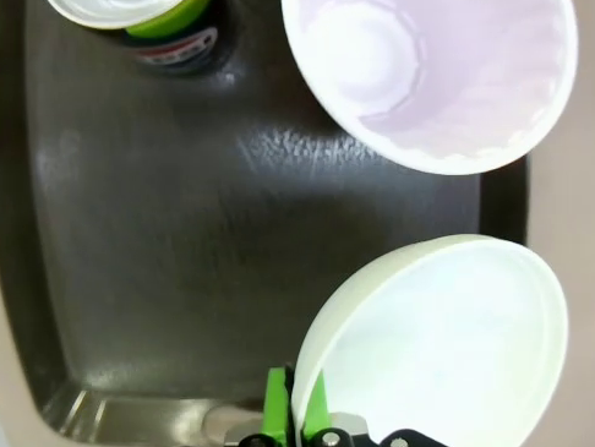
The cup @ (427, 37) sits 20.4 cm from the camera.
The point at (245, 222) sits 22.4 cm from the camera.
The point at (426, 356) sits 16.2 cm from the camera.
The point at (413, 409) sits 16.3 cm from the camera.
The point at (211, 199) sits 21.8 cm from the camera.
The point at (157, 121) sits 20.6 cm from the camera.
